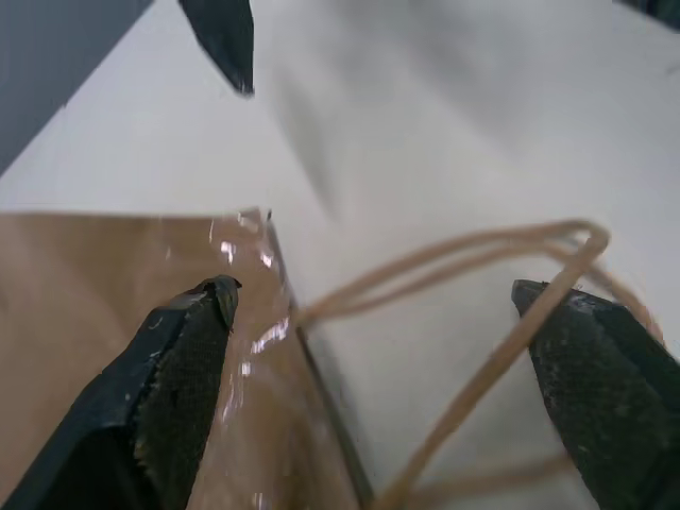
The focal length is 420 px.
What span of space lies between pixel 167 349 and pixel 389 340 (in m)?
0.080

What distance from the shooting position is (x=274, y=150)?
221 millimetres

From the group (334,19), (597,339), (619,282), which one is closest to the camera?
(597,339)

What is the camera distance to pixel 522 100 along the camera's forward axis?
14.8cm

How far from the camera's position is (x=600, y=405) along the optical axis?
69 mm

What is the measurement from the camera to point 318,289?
0.523 ft

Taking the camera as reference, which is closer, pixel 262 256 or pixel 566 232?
pixel 566 232

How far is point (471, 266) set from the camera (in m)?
0.128

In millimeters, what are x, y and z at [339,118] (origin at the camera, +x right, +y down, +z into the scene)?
(0, -67, 203)

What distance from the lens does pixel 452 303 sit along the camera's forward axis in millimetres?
126

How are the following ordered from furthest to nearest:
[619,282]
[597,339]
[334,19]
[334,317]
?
[334,19] → [334,317] → [619,282] → [597,339]

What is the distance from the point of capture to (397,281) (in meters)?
0.141

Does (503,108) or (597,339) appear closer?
(597,339)

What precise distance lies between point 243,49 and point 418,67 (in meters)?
0.090

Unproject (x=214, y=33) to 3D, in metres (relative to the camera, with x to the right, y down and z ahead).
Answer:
(-0.037, -0.066, 0.123)

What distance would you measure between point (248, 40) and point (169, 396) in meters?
0.111

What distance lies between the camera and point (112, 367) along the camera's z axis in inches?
2.55

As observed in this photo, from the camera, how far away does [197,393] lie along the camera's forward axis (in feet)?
0.247

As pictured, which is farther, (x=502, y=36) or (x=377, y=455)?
(x=502, y=36)

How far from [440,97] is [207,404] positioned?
14.6 centimetres

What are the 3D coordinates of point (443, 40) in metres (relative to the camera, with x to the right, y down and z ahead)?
(0.046, -0.097, 0.186)

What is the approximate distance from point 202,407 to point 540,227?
10.1cm
